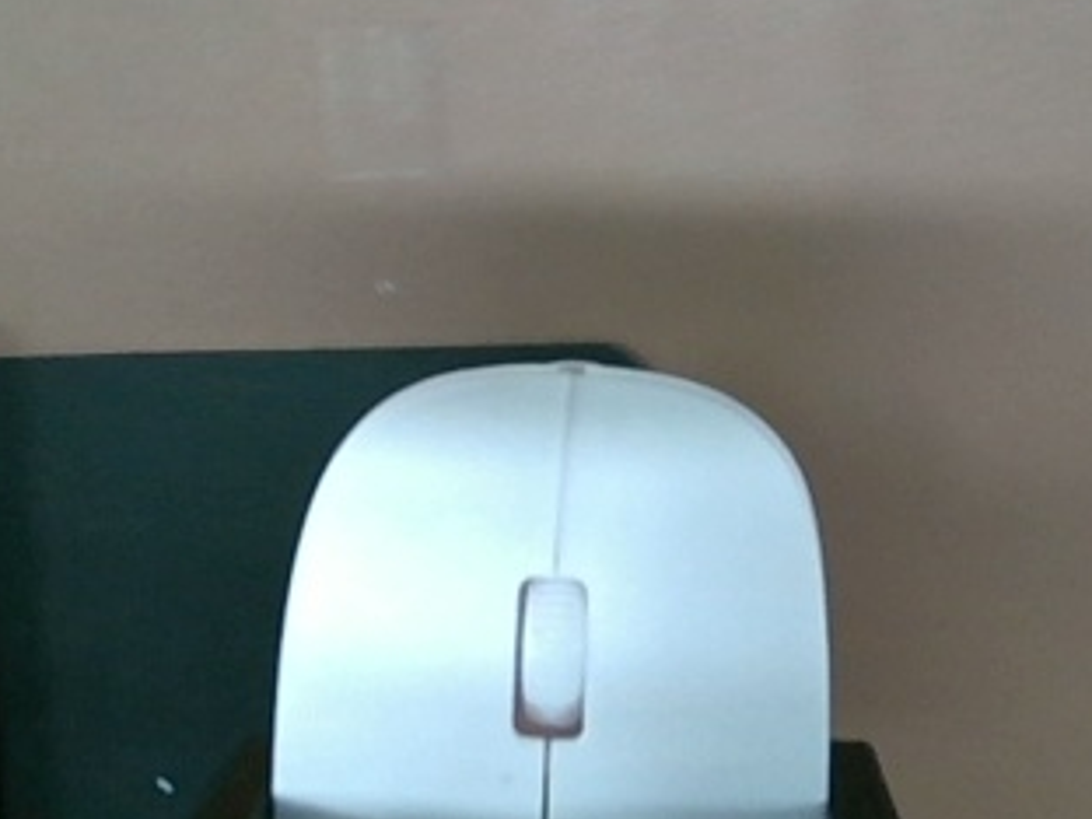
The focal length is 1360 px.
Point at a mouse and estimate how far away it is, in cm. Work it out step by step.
Location: (551, 771)
Opposite edges: (274, 742), (827, 742)
Size in pixels = 827 - 274 = 553 px
Real size ≈ 5.7 cm
Depth = focal length * real size / size in pixels = 1360 * 5.7 / 553 = 14.0 cm
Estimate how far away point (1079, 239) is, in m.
0.276
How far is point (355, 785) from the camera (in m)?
0.139
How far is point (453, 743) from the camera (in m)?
0.138
